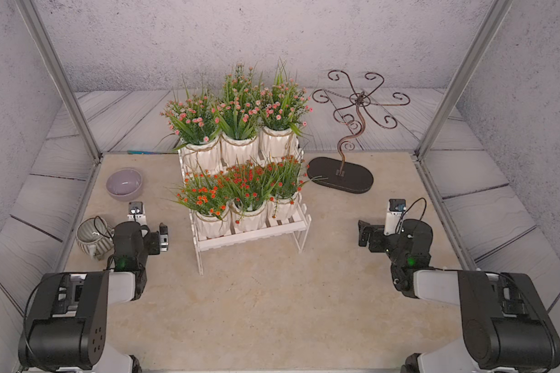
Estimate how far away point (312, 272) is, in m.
0.940
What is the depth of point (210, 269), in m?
0.951
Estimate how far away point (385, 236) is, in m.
0.850
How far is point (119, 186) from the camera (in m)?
1.088
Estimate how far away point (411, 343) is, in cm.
83.0
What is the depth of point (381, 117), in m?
0.864
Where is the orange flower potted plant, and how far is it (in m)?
(206, 194), 0.758 m
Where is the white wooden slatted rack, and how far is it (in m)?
(296, 227), 0.880 m
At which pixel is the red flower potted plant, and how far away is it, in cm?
(283, 200), 83.2 cm
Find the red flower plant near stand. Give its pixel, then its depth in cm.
(246, 186), 76.6 cm
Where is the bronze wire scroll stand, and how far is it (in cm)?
(331, 173), 114.1 cm
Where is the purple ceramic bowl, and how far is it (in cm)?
(124, 185), 111.6 cm
